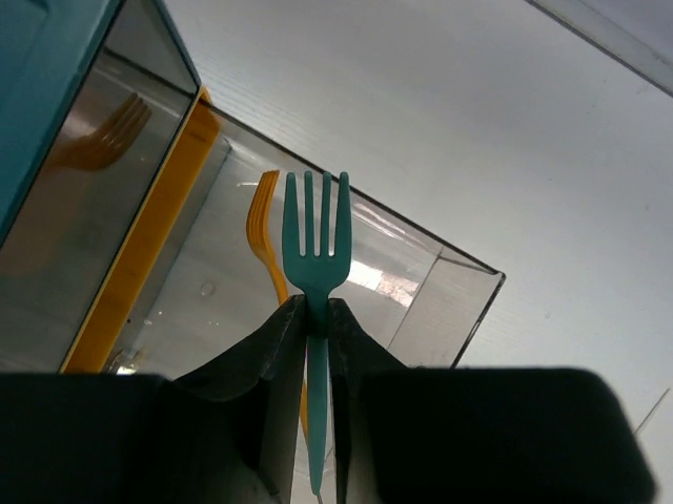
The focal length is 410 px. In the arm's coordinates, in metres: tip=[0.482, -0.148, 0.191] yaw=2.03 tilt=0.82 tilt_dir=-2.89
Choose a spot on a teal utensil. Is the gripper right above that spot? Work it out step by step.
Teal utensil: at (317, 273)
Going straight down, the gripper lands at: (317, 305)
Gap right in the image ≈ -0.003 m
Gap up in the image ≈ 0.014 m
Image right, in the arm's axes = (cos(yaw), sin(yaw)) = (cos(2.03), sin(2.03)) = (-0.443, 0.896)
Image up, in the arm's axes = (-sin(yaw), cos(yaw)) = (-0.896, -0.443)
Move = gap right × image right + gap up × image up = -0.003 × (-0.443, 0.896) + 0.014 × (-0.896, -0.443) = (-0.011, -0.009) m
Target = tip + move = (0.482, -0.148) + (-0.011, -0.009) = (0.471, -0.157) m
Length of the move = √((-0.011)² + (-0.009)²) = 0.014 m
Lined up (within 0.02 m)? 0.014 < 0.02, so yes
